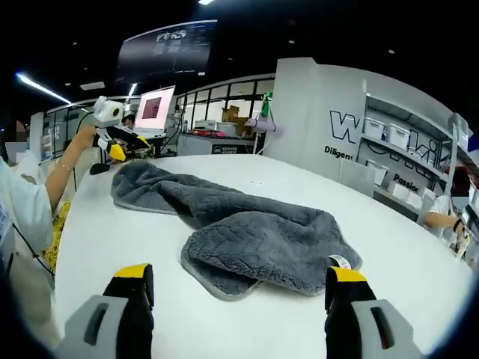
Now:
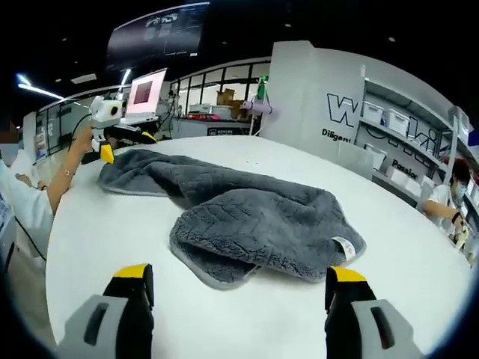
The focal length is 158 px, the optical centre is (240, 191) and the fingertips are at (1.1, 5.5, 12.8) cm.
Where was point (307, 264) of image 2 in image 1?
[305, 279]
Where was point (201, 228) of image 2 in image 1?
[211, 246]
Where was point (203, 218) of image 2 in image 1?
[212, 237]
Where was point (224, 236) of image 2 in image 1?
[231, 254]
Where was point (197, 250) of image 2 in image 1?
[207, 266]
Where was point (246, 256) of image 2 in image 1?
[250, 272]
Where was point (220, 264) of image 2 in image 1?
[227, 278]
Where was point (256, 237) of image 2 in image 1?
[259, 255]
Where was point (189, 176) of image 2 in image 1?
[199, 197]
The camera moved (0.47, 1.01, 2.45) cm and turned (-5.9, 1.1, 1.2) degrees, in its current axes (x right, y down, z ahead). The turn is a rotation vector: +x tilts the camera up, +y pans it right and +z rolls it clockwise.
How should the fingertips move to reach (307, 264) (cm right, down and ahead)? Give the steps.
Match in image 1: (305, 279)
Lens distortion: too large to triangulate
Depth ≈ 16.7 cm
Right of the camera ≈ 8.4 cm
Down from the camera ≈ 9.0 cm
Offset = (right, down, depth) - fingertips = (8.4, 9.0, 16.7) - (1.1, 5.5, 12.8) = (7.3, 3.5, 3.9) cm
Between the fingers? no
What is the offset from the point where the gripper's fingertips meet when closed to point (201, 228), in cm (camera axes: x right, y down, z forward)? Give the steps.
Match in image 1: (211, 246)
Lens distortion: small
Without the rotation = (211, 246) rotated by (5.9, -1.1, -1.2) degrees = (210, 229)
Parallax in x = 210 - 201 = 9 px, too small to triangulate
Depth ≈ 18.0 cm
Right of the camera ≈ -4.6 cm
Down from the camera ≈ 4.4 cm
Offset = (right, down, depth) - fingertips = (-4.6, 4.4, 18.0) - (1.1, 5.5, 12.8) = (-5.7, -1.1, 5.2) cm
Between the fingers? no
